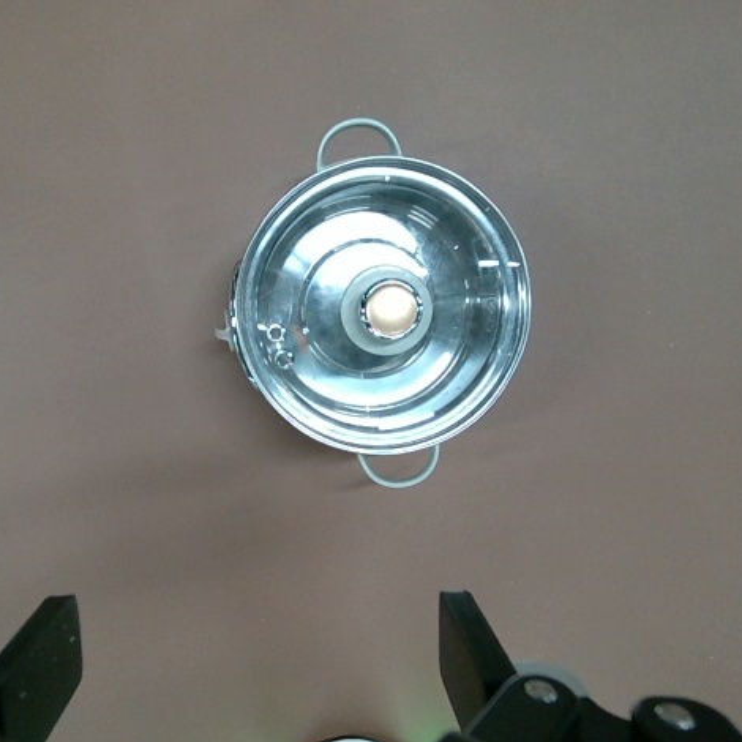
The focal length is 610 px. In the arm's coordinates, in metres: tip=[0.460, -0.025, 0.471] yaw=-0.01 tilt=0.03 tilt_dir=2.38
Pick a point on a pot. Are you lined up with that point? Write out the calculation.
Pot: pixel (379, 314)
Going straight down, the gripper lands at: (293, 413)
Gap right in the picture ≈ 0.066 m
Gap up in the picture ≈ 0.080 m
Picture right, in the arm's axes = (cos(yaw), sin(yaw)) = (cos(-0.01), sin(-0.01)) = (1.000, -0.010)
Picture up, in the arm's axes = (-sin(yaw), cos(yaw)) = (0.010, 1.000)
Move = gap right * picture right + gap up * picture up = 0.066 * (1.000, -0.010) + 0.080 * (0.010, 1.000) = (0.067, 0.079) m
Goal = tip + move = (0.460, -0.025) + (0.067, 0.079) = (0.527, 0.054) m
Length of the move = sqrt(0.067^2 + 0.079^2) = 0.104 m
Lined up (within 0.02 m)? 0.104 >= 0.02, so no
